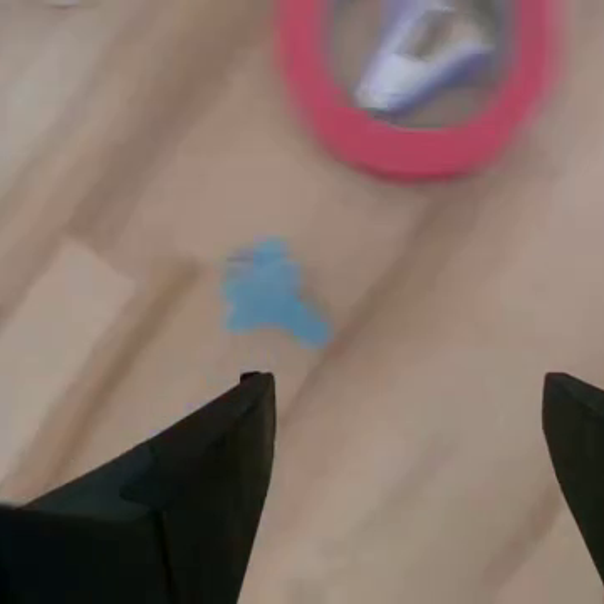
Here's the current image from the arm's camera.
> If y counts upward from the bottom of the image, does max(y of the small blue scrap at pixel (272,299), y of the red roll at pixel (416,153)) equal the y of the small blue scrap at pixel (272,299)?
no
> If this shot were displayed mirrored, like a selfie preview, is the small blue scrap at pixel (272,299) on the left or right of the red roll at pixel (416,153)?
right
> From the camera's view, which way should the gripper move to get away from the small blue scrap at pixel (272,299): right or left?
right
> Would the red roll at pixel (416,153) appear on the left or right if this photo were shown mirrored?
left
